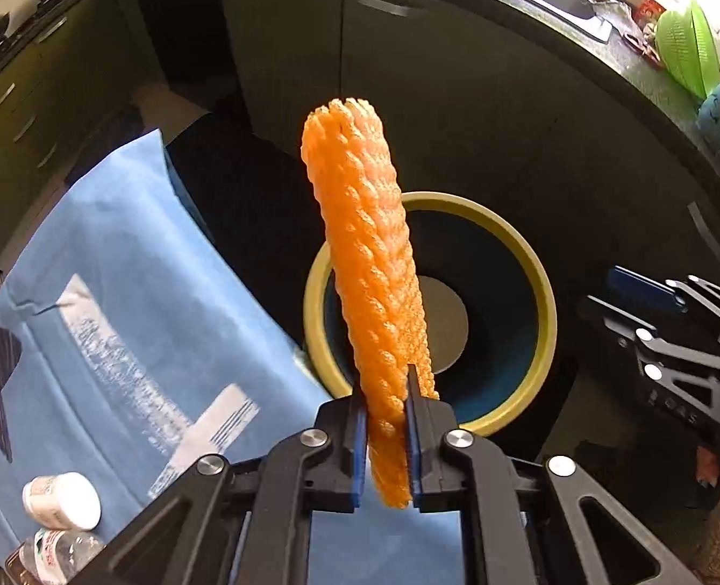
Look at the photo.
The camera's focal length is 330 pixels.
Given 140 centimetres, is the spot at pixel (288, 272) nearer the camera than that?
Yes

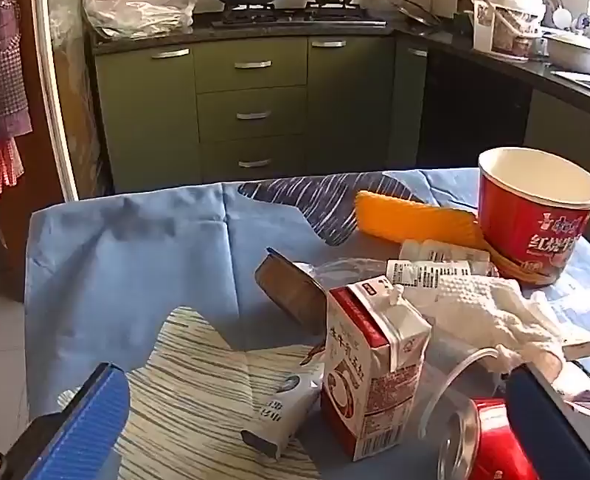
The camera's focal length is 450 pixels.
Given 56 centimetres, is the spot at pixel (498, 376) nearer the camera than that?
Yes

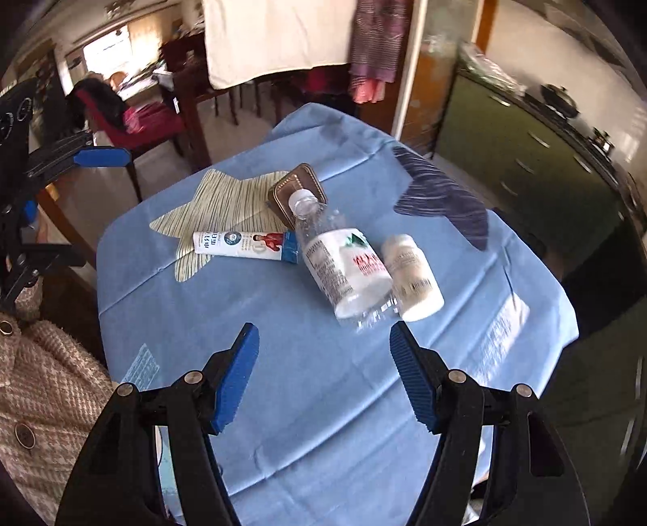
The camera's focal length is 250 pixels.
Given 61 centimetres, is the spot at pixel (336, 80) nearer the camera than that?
No

